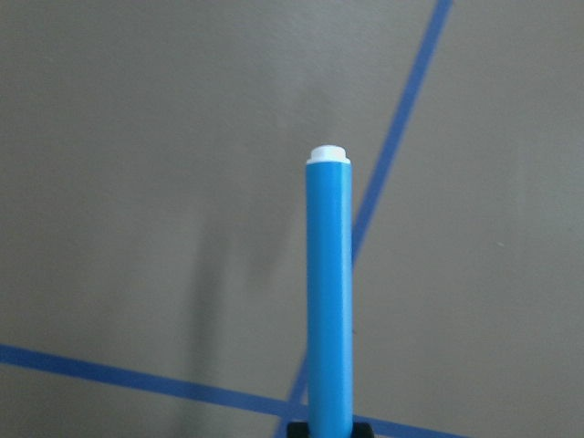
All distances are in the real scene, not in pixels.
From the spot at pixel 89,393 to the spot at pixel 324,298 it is 6.7 inches.
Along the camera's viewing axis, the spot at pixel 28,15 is 8.2 inches out.
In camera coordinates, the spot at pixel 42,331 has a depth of 8.7 inches.
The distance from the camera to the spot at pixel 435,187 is 10.7 inches.
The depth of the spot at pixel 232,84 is 9.3 inches.
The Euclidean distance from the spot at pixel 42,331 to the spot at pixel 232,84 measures 6.6 inches.
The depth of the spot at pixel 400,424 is 11.0 inches.
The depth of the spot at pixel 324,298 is 5.2 inches.
